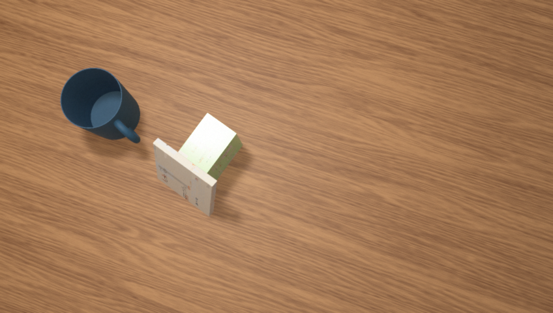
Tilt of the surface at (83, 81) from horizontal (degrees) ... 88°
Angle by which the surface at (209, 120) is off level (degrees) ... 0°
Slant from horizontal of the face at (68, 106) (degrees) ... 88°
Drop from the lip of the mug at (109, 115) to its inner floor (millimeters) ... 85 mm
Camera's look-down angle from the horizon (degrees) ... 79°
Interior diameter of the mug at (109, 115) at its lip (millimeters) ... 76 mm
